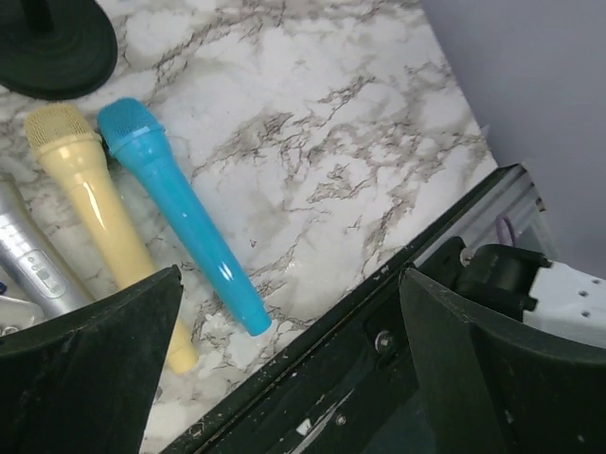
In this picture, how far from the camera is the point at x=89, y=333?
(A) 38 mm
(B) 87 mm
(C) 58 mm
(B) 87 mm
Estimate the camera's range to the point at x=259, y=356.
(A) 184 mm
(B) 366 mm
(B) 366 mm
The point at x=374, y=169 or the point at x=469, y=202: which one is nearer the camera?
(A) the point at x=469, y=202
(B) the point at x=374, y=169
(B) the point at x=374, y=169
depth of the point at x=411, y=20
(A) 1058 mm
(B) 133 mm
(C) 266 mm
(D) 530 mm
(D) 530 mm
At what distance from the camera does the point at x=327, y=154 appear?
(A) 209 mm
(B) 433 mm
(B) 433 mm
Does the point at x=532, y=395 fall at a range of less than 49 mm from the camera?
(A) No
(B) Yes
(A) No
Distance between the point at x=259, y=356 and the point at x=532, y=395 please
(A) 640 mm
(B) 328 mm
(B) 328 mm
